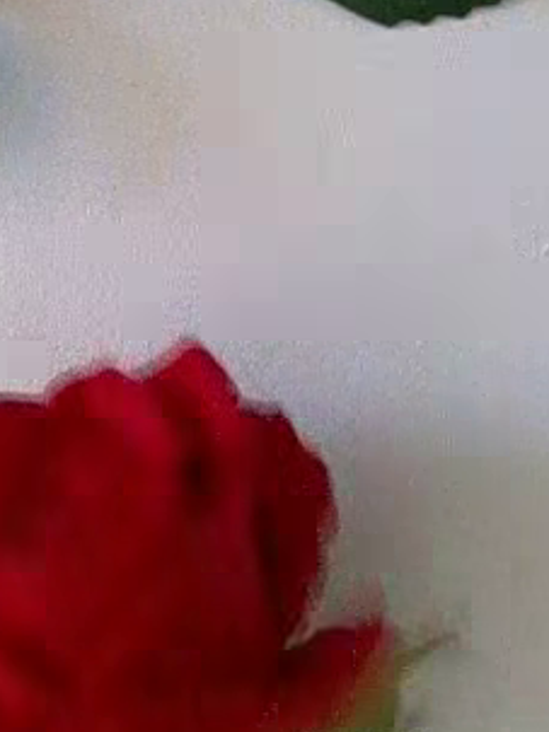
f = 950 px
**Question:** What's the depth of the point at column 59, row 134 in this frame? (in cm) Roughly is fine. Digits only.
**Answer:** 21

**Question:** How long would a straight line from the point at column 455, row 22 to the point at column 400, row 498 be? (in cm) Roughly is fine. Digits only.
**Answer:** 10

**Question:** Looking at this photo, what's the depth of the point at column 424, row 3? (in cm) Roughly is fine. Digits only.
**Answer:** 20

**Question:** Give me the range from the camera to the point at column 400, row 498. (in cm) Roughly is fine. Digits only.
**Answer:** 21

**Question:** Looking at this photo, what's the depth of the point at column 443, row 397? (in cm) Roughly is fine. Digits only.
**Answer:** 21

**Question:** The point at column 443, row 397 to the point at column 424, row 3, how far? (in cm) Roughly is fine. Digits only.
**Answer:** 8

